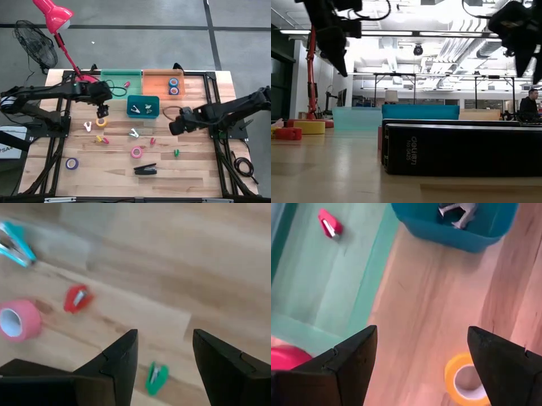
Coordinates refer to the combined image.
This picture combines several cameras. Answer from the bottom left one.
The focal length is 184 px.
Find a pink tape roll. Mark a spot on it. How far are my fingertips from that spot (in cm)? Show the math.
Where the fingertips would meet: pixel (168, 335), depth ≈ 10.9 cm
Pink tape roll: pixel (18, 319), depth ≈ 26.9 cm
Ahead = object depth - fingertip depth = 26.9 - 10.9 = 16.0 cm
Right of the fingertips ≈ -20.8 cm
Down from the fingertips ≈ 0.4 cm
Straight-line distance = √(ahead² + right² + down²) = √(16.0² + (-20.8)² + 0.4²) = 26.2 cm
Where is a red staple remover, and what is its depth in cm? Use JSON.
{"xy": [76, 299], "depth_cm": 23.7}
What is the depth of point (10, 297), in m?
0.289
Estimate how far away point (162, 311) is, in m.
0.223
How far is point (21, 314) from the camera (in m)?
0.256
